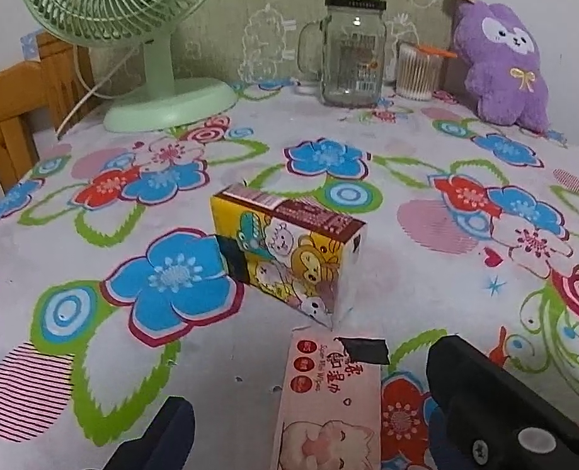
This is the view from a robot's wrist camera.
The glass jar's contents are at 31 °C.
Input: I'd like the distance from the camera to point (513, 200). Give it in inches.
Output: 11.3 inches
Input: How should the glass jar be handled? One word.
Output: Carefully
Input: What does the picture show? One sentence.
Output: A table with a floral cloth holds a yellow cartoon box, a pink pack, a glass jar with a handle, a pale green fan, a container of thin sticks and a purple plush toy, with dark gripper fingers at the bottom edge.
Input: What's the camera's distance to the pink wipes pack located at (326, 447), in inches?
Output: 4.8 inches
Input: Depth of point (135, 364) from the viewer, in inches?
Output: 6.4 inches
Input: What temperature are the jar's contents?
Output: The jar's contents are at 31 °C.
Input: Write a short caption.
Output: A gripper reaches toward small colourful packages on a flowery tablecloth.
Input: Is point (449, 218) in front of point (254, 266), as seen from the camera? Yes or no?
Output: no
